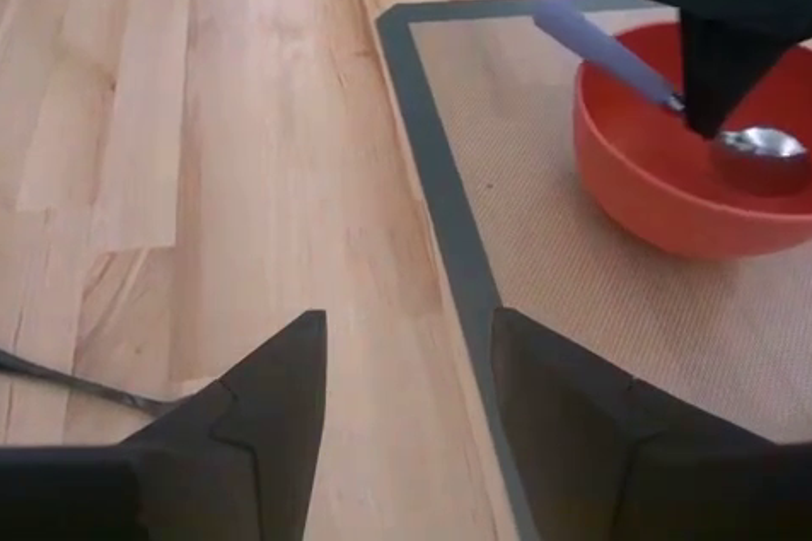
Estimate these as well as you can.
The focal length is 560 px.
The separation between the fingertips and the bowl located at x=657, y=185 measures 188 mm.
